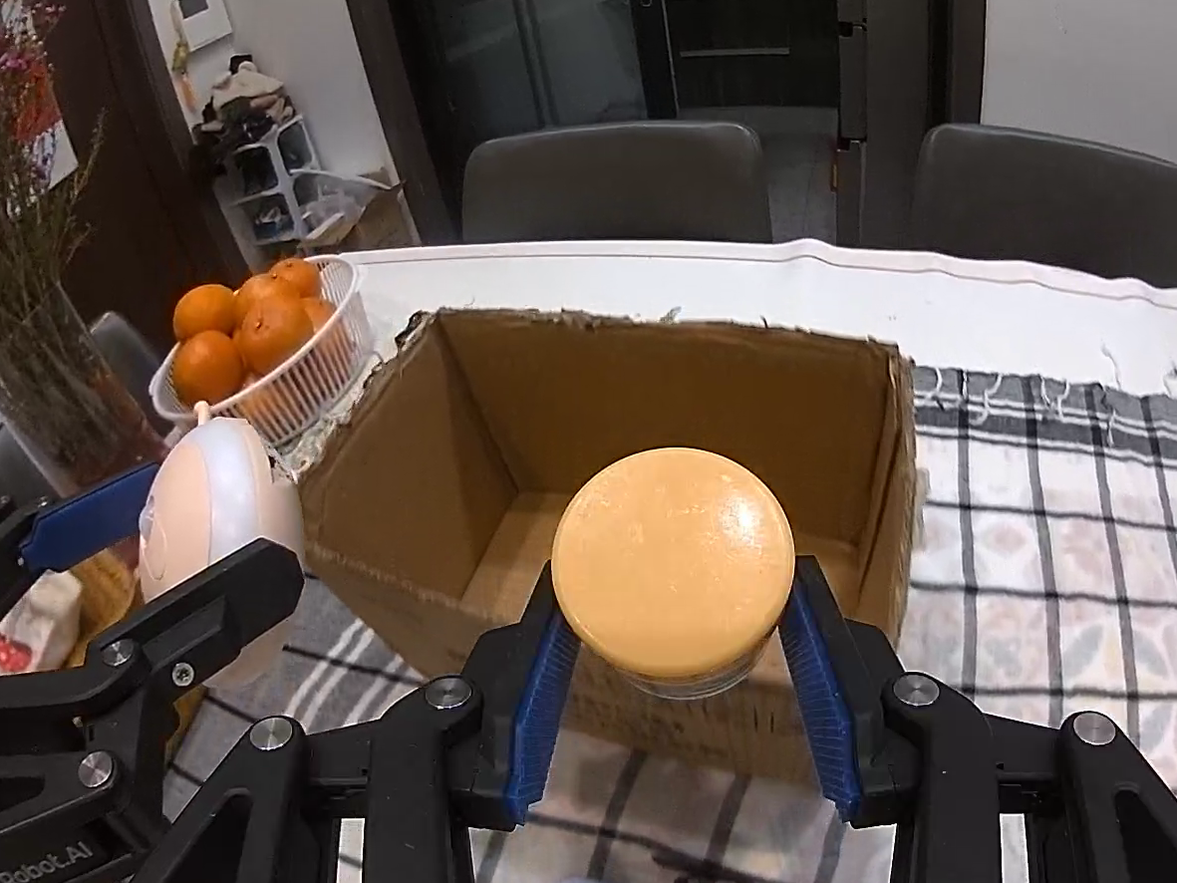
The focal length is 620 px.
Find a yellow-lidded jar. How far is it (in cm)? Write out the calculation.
Position in the image: (671, 551)
Edges: (569, 504), (774, 626)
Apparent size = √((774 - 569)² + (626 - 504)²) = 239 px
Real size ≈ 3.9 cm
Distance from the camera = focal length · real size / apparent size = 620 · 3.9 / 239 = 10.1 cm
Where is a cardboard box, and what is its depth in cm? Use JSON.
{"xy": [433, 502], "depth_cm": 31.2}
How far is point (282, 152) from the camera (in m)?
1.447
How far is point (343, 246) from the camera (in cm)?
151.7
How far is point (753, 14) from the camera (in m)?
2.692
